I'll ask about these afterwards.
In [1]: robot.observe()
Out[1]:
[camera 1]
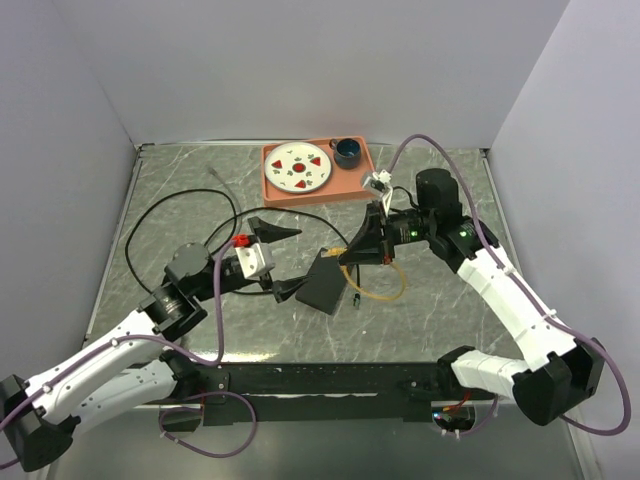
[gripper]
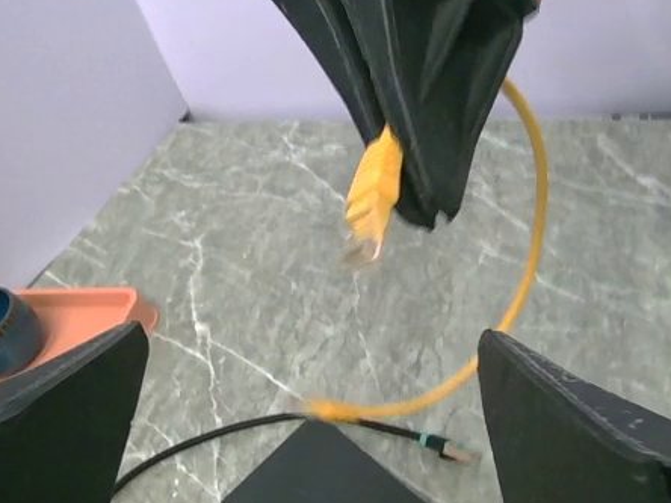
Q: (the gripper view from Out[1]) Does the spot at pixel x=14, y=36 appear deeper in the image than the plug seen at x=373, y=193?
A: Yes
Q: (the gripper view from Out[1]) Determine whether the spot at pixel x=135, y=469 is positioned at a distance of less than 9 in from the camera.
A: No
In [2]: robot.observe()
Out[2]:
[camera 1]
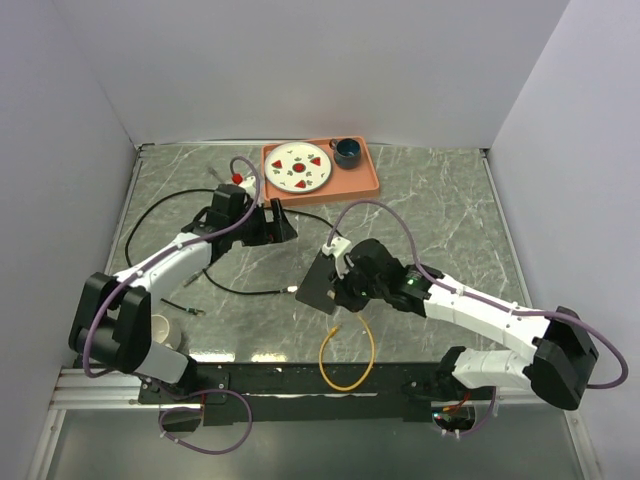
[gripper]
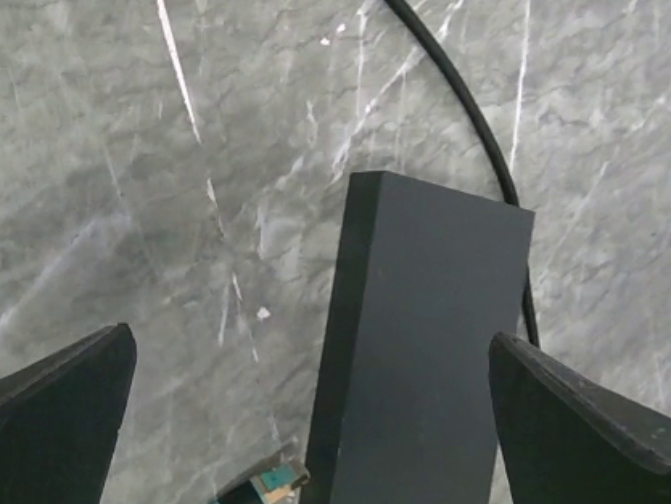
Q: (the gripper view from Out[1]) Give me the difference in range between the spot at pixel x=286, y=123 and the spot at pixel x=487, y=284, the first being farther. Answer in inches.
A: 12.1
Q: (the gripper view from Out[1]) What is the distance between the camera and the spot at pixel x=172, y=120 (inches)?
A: 37.0
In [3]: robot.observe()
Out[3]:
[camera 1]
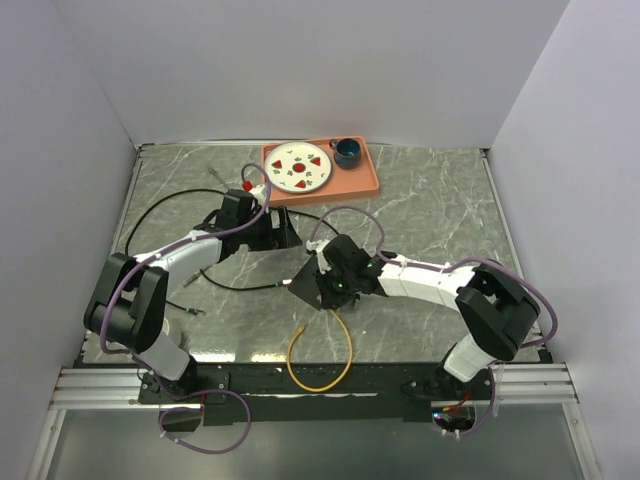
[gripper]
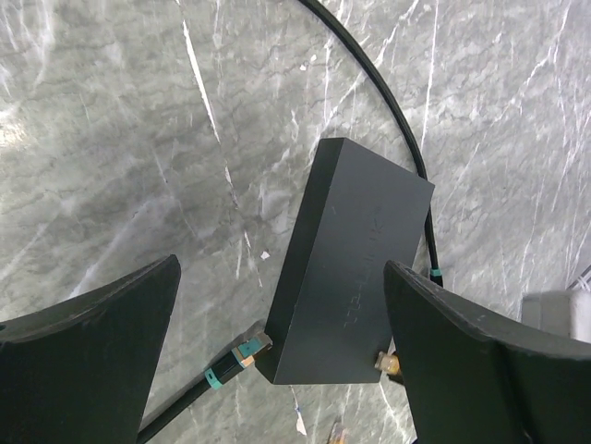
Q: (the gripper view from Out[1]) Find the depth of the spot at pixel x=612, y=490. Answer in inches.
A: 3.0
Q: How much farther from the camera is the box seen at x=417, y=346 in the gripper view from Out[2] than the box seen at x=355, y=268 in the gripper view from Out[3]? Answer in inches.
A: 1.6
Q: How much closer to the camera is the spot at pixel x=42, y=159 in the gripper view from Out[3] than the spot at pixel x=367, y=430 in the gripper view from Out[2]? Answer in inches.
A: 4.4
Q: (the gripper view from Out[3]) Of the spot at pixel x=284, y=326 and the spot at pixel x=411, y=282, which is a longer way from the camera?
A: spot at pixel x=284, y=326
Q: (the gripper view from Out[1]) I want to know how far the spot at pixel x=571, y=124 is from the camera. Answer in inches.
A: 27.0
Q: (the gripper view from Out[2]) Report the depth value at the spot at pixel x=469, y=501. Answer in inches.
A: 12.2
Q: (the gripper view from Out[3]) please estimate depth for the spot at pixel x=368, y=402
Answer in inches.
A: 12.3
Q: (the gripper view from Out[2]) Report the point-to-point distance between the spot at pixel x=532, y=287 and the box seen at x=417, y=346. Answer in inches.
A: 4.1
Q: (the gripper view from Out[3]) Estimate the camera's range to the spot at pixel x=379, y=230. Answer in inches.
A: 9.9
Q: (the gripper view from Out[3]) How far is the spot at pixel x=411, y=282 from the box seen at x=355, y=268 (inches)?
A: 5.1
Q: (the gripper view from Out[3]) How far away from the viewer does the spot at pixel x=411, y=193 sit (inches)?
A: 10.5
